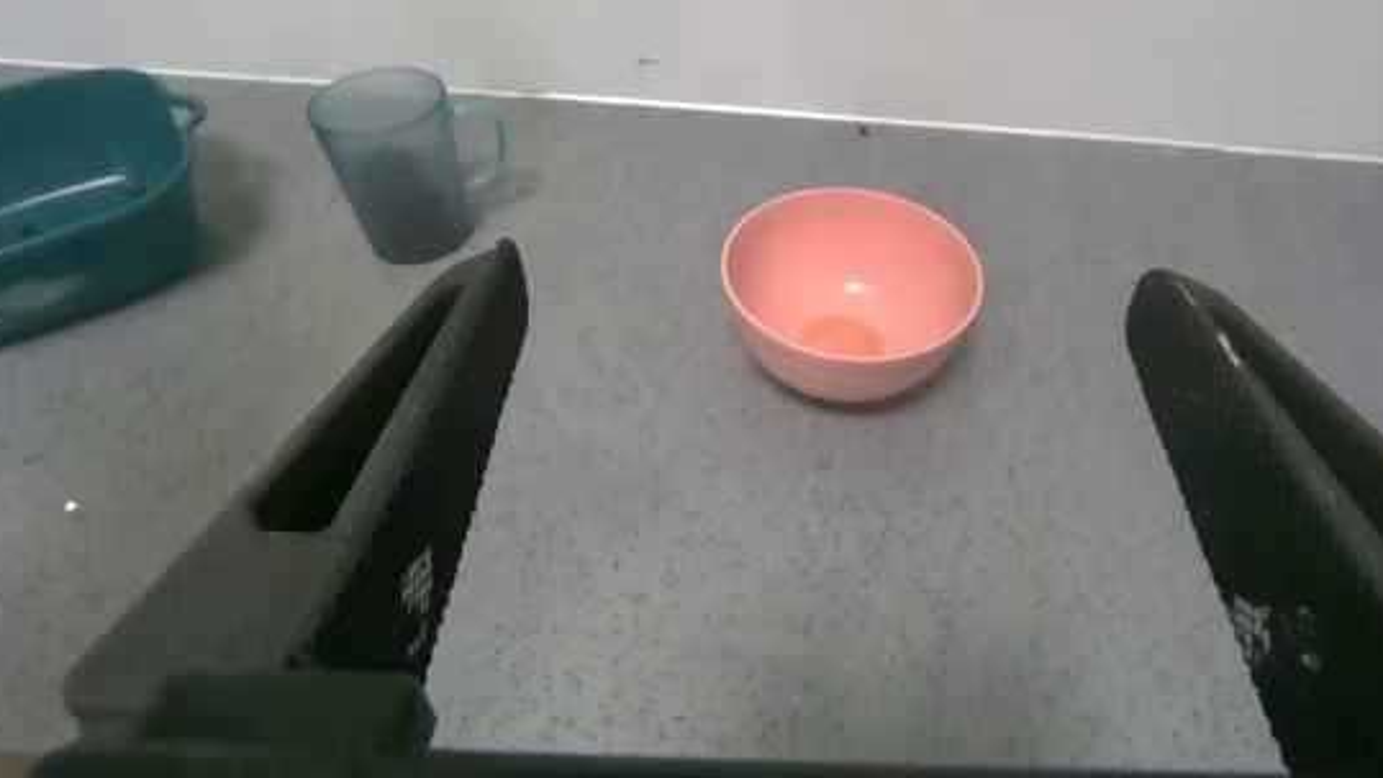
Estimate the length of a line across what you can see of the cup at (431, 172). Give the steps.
Actual size ≈ 12.4 cm
Edges: (380, 70), (465, 240)
Size in the image = √((465 − 380)² + (240 − 70)²) = 190 px
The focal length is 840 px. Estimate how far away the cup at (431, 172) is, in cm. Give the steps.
Distance from the camera = focal length × actual size / size in the image = 840 × 12.4 / 190 = 54.8 cm
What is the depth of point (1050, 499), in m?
0.446
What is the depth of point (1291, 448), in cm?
8.7
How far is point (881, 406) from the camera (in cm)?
49.1
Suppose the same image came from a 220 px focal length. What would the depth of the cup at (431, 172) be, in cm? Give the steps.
Distance from the camera = focal length × actual size / size in the image = 220 × 12.4 / 190 = 14.4 cm
